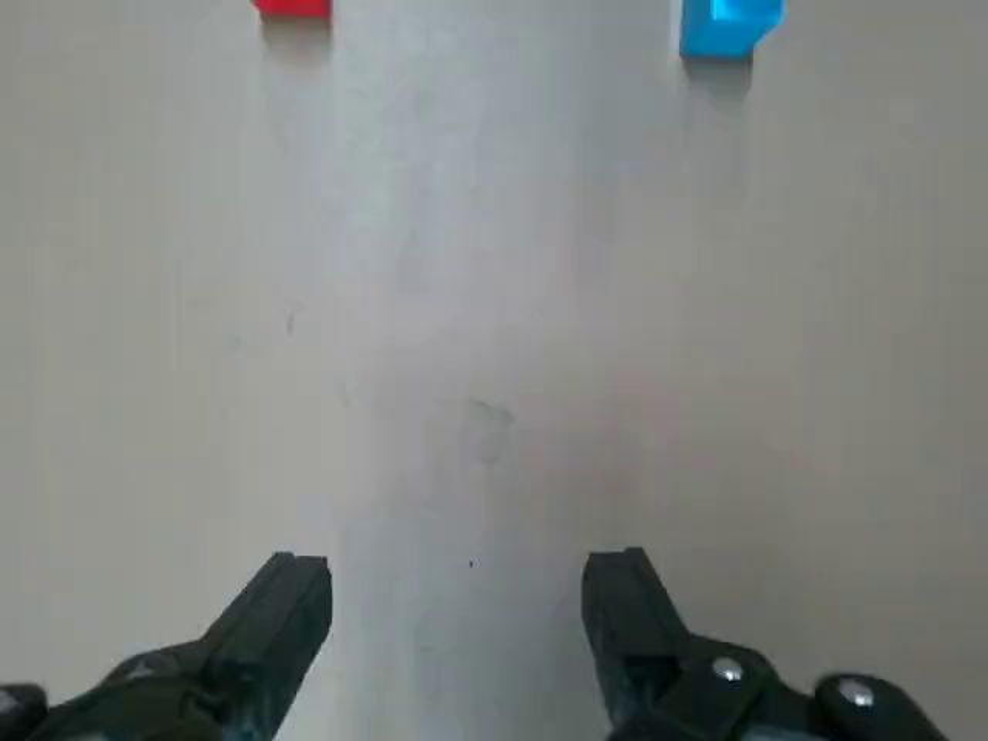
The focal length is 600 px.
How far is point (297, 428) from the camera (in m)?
0.29
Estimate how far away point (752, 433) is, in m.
0.31
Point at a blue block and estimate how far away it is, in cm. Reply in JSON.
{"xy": [721, 30], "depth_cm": 26.0}
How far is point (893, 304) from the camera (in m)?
0.31
